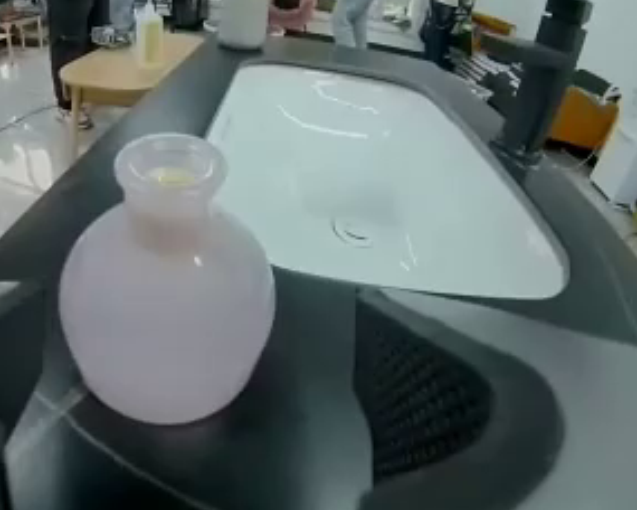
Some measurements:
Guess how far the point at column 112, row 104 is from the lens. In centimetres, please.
It's about 98.5 centimetres away.
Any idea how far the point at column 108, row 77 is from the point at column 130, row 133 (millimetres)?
They're about 1061 millimetres apart.
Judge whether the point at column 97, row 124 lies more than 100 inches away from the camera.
Nope.
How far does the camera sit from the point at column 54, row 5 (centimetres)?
It's roughly 93.2 centimetres from the lens.
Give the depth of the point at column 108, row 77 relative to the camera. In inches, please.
Around 37.5 inches.
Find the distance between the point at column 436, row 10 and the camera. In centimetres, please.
286.4 centimetres.
